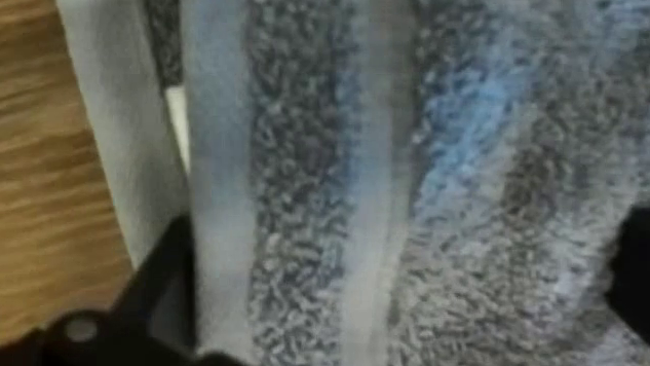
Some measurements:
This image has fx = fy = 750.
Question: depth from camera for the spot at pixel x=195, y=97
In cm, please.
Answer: Close to 13.2 centimeters.

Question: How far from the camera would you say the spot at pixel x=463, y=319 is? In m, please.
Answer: It's about 0.159 meters away.

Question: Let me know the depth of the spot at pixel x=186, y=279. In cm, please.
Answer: Estimated at 13.5 centimeters.

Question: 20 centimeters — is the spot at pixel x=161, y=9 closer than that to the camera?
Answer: Yep.

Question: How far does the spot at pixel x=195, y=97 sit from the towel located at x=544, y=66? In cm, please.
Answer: Estimated: 6.3 centimeters.

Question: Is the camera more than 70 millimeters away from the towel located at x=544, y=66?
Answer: Yep.

